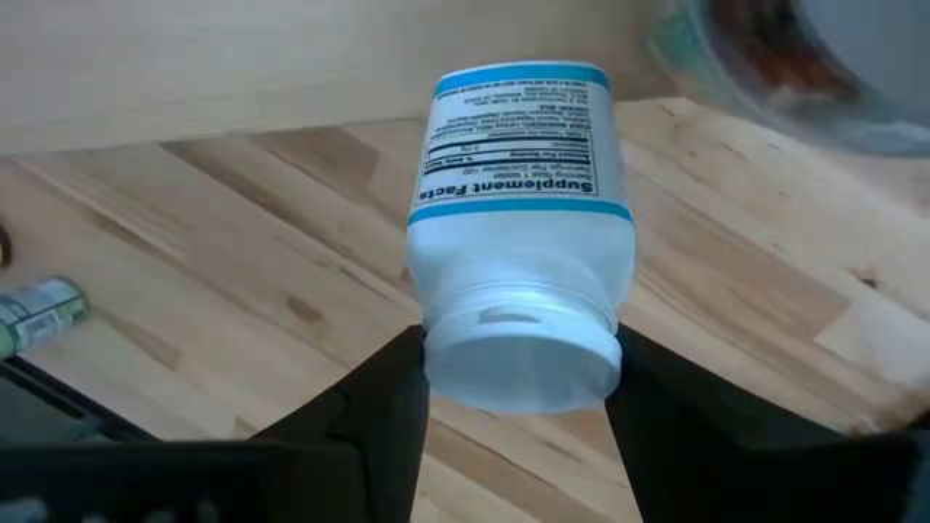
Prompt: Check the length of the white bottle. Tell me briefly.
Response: I'd say 3.0 inches.

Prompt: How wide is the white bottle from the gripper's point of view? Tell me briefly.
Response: It's about 1.7 inches across.

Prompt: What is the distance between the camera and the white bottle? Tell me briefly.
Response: I'd say 3.4 inches.

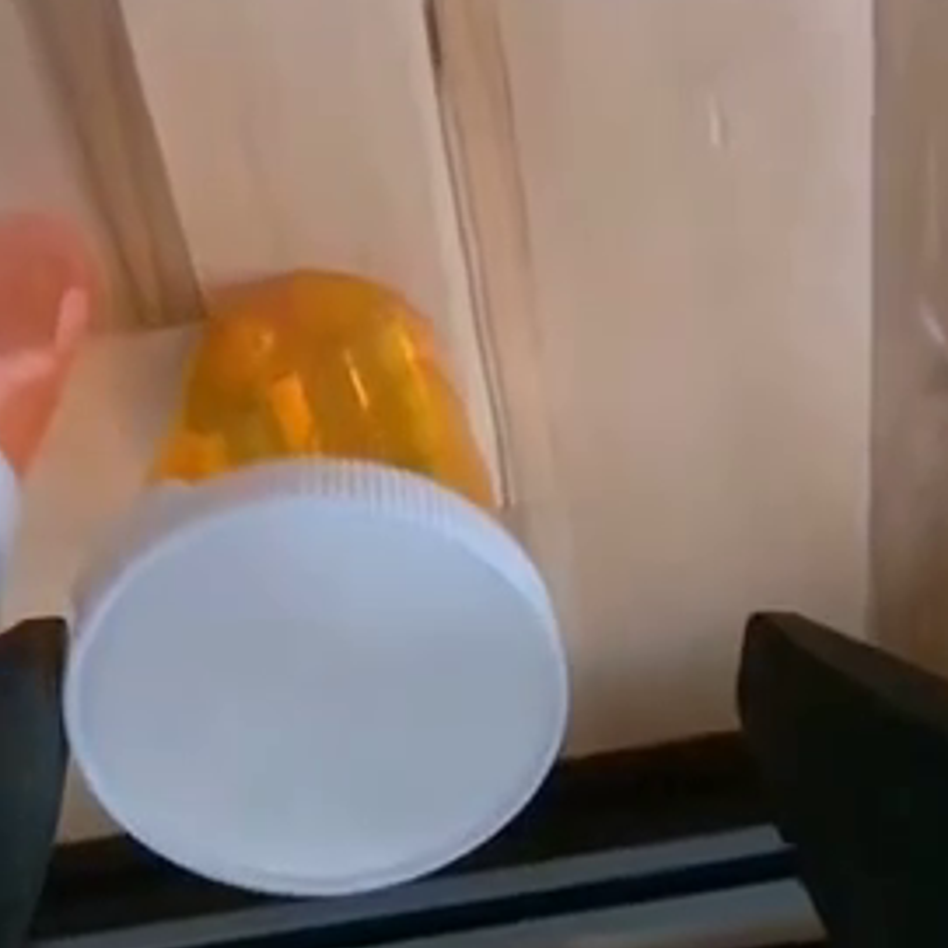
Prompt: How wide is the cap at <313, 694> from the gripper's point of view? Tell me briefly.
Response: It's about 1.6 inches across.

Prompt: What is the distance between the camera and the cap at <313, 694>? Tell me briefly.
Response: I'd say 3.7 inches.

